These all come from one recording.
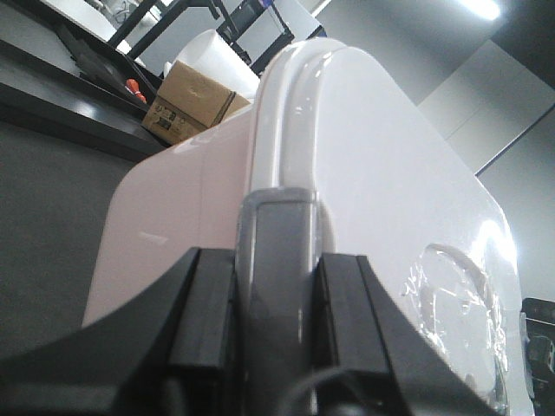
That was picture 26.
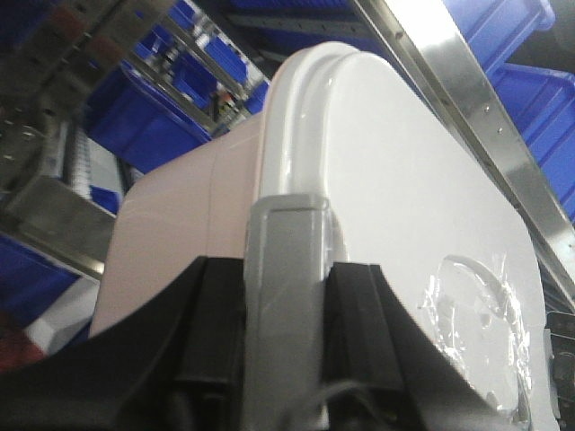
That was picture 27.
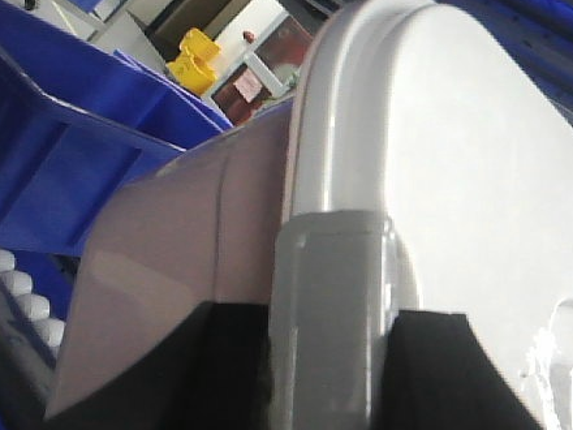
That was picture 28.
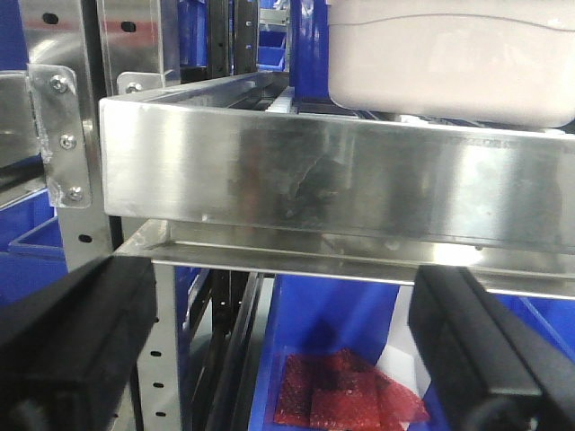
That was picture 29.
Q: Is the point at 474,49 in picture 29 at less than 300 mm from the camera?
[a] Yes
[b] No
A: [b] No
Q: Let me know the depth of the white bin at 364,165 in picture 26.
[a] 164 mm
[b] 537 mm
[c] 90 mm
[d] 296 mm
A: [a] 164 mm
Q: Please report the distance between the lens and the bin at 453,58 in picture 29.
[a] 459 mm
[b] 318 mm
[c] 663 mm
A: [a] 459 mm
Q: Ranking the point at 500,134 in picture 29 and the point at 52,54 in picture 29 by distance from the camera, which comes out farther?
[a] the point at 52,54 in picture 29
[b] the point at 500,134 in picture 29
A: [a] the point at 52,54 in picture 29
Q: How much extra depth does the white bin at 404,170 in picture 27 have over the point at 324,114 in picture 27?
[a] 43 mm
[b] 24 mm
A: [a] 43 mm
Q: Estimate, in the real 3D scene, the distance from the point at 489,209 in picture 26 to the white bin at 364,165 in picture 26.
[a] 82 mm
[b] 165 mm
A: [b] 165 mm
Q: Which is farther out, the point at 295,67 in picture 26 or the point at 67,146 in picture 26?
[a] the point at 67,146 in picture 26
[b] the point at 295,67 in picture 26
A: [a] the point at 67,146 in picture 26
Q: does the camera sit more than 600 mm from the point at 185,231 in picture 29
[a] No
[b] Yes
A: [a] No
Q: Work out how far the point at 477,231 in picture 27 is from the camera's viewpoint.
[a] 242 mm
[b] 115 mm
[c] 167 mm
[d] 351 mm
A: [a] 242 mm
